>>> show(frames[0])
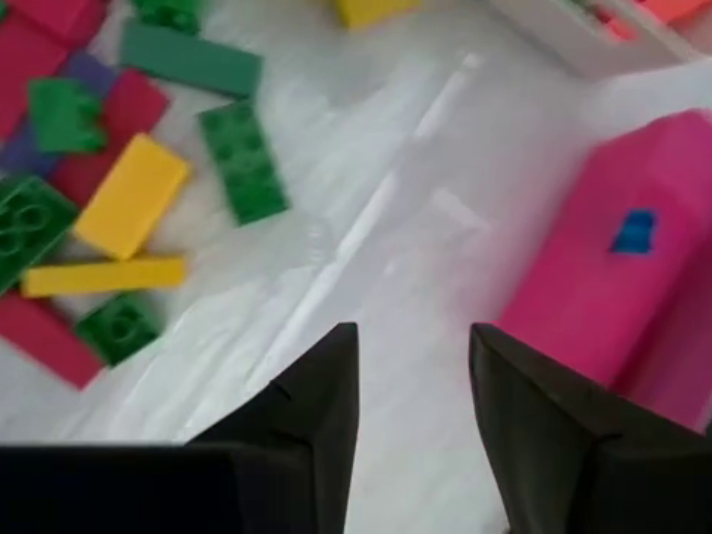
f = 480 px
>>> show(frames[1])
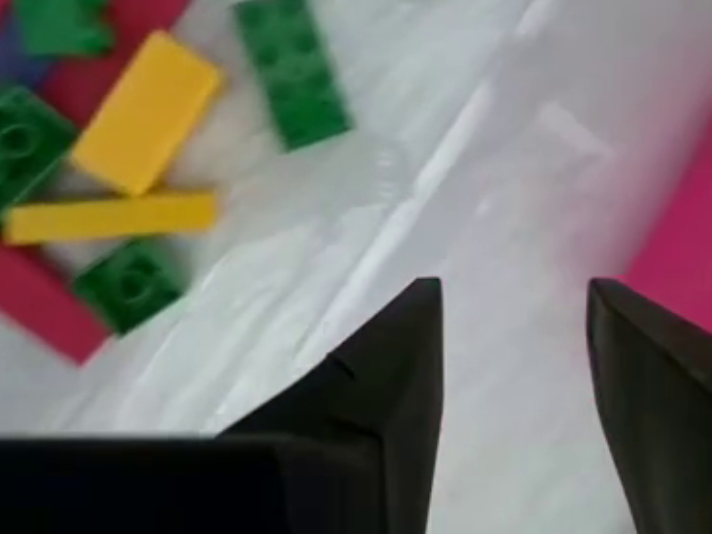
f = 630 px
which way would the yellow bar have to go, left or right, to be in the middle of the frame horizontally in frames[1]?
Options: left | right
right
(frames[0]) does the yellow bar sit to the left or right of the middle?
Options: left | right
left
